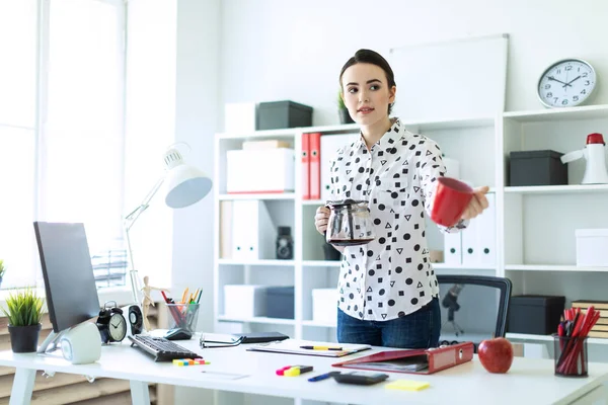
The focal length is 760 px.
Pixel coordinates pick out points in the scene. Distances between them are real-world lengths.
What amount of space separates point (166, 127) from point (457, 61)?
1.68 metres

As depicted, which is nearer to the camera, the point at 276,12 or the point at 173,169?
the point at 173,169

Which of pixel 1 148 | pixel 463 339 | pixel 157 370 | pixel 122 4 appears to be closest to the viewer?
pixel 157 370

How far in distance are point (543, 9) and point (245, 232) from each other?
6.25 feet

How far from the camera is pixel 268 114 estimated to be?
4.12 meters

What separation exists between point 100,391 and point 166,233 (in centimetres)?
99

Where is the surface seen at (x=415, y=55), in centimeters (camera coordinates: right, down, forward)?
(58, -77, 395)

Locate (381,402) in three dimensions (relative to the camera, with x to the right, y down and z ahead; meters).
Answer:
(0.15, 0.39, 1.48)

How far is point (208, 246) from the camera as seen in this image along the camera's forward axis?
452 centimetres

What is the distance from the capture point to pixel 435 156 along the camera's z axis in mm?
2170

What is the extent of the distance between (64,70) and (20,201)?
2.62 feet

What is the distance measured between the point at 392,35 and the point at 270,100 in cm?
84

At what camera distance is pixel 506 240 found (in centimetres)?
344

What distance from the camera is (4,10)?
392cm

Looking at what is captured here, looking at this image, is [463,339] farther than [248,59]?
No

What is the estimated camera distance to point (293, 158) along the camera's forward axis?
408 cm

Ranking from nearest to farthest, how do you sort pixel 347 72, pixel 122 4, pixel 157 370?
pixel 157 370 → pixel 347 72 → pixel 122 4

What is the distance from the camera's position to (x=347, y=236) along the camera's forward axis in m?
2.04

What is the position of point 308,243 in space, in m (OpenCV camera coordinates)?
(0.02, 0.22, 4.01)

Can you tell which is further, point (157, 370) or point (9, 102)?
point (9, 102)

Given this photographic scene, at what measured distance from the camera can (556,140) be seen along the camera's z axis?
11.9 feet

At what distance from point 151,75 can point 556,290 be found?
2.54 meters

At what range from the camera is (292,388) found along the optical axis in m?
1.59
